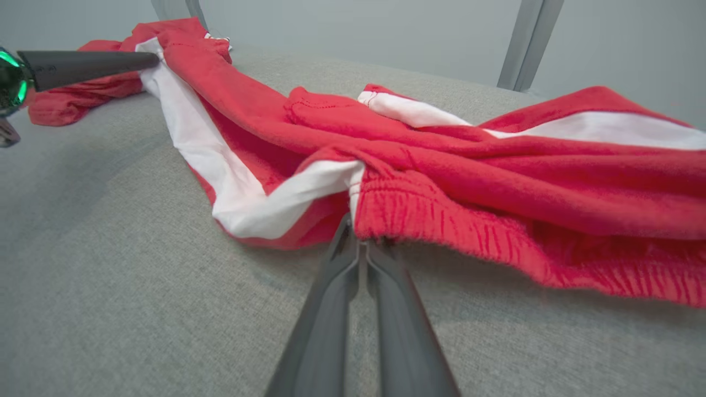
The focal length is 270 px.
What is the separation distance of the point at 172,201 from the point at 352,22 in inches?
24.39

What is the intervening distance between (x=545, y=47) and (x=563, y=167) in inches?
21.41

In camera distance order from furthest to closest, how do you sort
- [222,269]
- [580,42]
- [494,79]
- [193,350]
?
1. [494,79]
2. [580,42]
3. [222,269]
4. [193,350]

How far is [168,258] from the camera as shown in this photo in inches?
6.19

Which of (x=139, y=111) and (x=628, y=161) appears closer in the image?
(x=628, y=161)

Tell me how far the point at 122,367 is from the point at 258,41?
89.0 cm

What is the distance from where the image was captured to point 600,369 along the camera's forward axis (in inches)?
4.21

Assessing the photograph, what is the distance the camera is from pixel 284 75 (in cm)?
33.8

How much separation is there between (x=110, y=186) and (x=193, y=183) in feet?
0.245

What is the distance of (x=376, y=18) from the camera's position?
0.602 m

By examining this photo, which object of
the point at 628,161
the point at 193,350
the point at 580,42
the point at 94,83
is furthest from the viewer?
the point at 580,42

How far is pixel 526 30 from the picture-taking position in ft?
1.615

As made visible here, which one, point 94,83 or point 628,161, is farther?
point 94,83

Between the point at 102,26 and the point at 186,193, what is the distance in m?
0.861

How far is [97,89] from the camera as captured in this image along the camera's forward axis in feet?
0.962

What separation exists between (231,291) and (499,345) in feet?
0.423

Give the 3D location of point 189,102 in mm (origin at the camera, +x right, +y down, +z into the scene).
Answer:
(-124, -70, 200)

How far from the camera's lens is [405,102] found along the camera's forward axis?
0.630ft

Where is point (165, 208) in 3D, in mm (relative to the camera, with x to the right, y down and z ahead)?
(-131, 8, 185)

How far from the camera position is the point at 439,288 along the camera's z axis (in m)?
0.134

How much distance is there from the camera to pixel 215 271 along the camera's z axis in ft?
0.487

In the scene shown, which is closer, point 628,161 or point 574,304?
point 628,161

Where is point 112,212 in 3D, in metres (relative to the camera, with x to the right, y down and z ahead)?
(-0.173, 0.011, 0.188)
